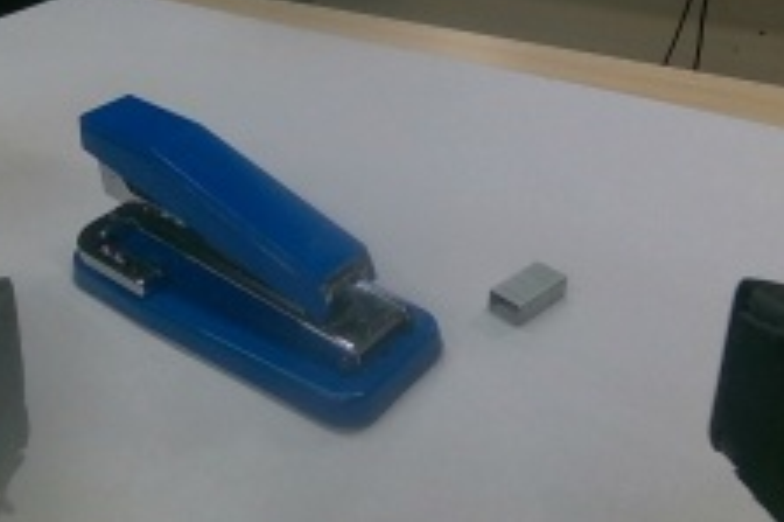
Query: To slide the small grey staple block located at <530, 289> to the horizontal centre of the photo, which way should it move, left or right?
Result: left
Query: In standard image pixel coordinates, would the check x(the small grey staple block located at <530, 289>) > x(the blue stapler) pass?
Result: yes
